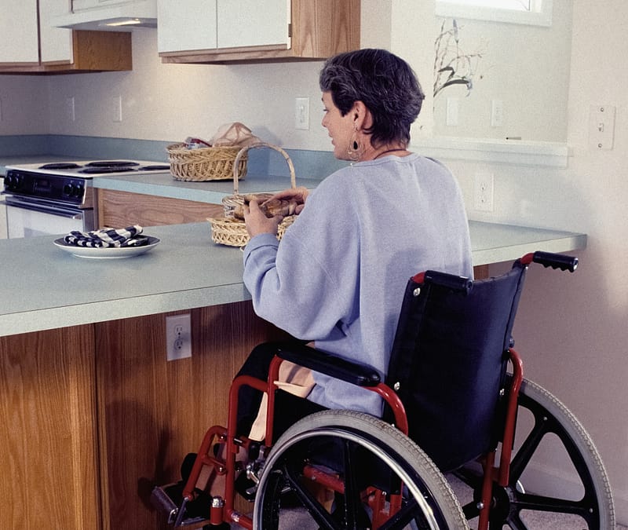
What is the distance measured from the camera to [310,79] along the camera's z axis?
3270mm

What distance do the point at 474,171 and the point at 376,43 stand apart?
0.66 metres

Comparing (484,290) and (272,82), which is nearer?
(484,290)

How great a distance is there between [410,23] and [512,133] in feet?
3.61

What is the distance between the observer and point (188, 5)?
127 inches

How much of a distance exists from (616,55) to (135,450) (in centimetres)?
160

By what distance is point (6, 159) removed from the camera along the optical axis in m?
4.44

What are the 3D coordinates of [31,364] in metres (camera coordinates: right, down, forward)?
(-0.57, 0.20, 1.65)

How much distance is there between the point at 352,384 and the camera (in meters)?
1.45

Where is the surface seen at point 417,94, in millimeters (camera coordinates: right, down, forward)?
(192, -317, 1535)

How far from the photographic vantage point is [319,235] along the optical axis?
142cm

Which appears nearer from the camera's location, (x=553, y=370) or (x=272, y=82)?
(x=553, y=370)

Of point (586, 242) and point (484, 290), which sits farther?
point (586, 242)

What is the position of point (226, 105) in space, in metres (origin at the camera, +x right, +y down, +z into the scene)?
(-0.39, -0.71, 3.70)

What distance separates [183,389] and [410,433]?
2.40ft

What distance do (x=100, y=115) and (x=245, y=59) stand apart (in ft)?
5.25

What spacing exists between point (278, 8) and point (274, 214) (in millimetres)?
1307

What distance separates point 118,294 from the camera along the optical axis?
1.49 metres

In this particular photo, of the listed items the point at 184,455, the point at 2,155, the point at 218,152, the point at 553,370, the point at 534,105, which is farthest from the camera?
the point at 2,155

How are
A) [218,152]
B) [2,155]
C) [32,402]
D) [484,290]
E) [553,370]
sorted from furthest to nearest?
[2,155]
[218,152]
[553,370]
[32,402]
[484,290]

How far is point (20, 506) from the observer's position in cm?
173

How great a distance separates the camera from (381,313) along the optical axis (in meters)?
1.43

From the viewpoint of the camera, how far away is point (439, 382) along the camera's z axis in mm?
1438
